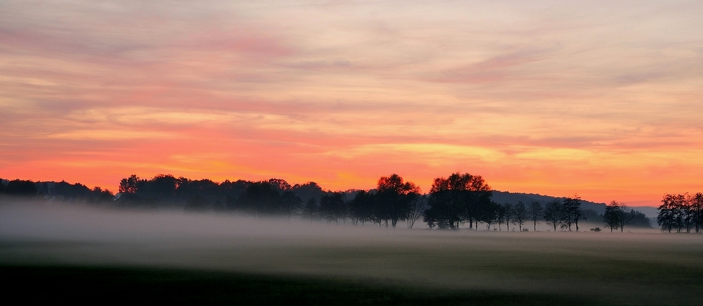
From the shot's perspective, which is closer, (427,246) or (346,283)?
(346,283)

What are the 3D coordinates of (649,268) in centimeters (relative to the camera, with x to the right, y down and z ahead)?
(2169, 845, 4547)

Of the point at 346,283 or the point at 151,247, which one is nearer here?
the point at 346,283

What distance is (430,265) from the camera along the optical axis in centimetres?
4841

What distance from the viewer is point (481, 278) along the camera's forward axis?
39.5 metres

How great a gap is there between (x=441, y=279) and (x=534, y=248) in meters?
41.0

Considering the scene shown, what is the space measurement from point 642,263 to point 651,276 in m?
11.4

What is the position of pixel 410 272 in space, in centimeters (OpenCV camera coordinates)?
(406, 823, 4294)

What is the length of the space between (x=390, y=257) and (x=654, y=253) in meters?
29.4

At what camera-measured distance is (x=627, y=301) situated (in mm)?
30156

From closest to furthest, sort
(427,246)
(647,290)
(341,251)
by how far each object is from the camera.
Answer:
(647,290) < (341,251) < (427,246)

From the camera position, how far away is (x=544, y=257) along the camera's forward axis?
57.6 meters

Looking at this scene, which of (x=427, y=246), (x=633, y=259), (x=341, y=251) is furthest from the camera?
(x=427, y=246)

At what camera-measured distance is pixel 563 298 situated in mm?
31125

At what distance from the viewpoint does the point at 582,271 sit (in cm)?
4397

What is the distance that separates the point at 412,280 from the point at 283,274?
346 inches

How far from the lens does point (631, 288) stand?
3456 centimetres

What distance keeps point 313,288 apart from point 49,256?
31314mm

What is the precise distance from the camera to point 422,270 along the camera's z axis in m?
44.8

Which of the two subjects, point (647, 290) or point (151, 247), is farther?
point (151, 247)

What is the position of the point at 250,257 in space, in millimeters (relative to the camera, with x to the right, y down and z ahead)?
(-9137, 9470, 56656)

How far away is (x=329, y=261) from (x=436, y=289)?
19.9 meters

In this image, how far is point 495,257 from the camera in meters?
58.5
